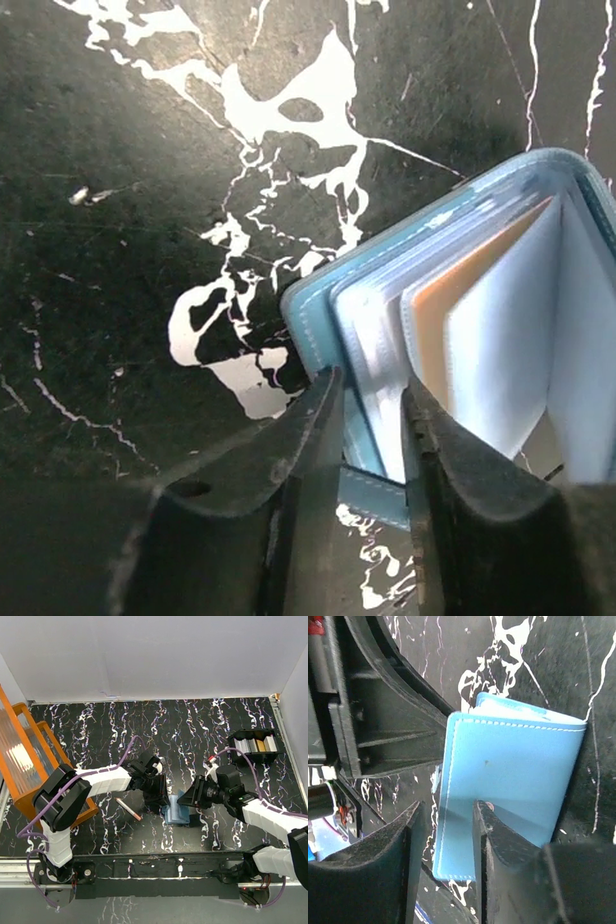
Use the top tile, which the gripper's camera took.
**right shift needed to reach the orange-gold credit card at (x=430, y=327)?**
yep

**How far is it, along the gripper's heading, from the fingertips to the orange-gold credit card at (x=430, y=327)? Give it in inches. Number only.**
0.3

